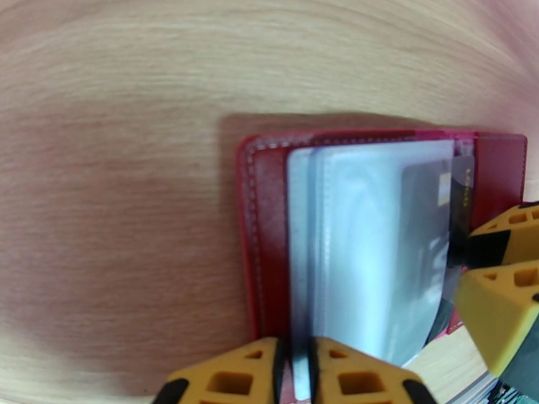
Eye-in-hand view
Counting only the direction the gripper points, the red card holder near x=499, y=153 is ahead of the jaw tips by 0.054 m.
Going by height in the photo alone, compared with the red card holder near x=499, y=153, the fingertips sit lower.
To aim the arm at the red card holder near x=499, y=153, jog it 0.096 m right and 0.051 m up.
